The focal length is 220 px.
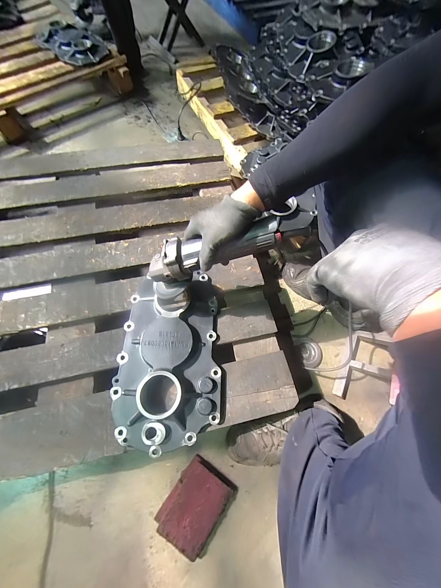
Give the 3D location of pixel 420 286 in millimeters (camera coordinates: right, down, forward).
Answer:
(128, -5, 139)

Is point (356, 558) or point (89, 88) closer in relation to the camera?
point (356, 558)

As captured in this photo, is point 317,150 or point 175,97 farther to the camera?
point 175,97

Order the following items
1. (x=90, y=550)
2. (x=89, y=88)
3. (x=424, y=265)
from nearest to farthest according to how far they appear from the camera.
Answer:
(x=424, y=265) < (x=90, y=550) < (x=89, y=88)

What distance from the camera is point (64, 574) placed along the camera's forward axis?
45.0 cm

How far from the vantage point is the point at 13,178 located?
678mm

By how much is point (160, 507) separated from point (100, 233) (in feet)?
2.331

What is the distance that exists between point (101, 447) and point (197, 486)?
24.1 centimetres

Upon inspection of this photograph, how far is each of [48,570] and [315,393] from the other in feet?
2.327

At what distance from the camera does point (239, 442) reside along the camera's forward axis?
1.695 ft

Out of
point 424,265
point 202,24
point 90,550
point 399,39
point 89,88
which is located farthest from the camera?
point 202,24

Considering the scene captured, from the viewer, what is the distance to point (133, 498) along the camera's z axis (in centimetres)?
51.3

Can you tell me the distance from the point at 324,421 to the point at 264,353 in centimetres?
18.2

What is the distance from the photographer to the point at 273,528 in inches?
20.02

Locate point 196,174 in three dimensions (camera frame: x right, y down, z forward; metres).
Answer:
(-0.081, -0.398, 0.721)

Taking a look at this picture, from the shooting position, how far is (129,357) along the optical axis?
0.482 metres

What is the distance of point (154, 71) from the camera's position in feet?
3.972

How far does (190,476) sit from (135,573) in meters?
0.208

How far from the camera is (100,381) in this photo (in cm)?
48.2

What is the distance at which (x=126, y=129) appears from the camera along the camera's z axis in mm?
996

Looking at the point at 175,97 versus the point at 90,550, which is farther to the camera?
the point at 175,97

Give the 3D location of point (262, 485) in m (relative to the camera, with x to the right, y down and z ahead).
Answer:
(0.102, 0.465, 0.525)

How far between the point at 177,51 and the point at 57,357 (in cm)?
183.9
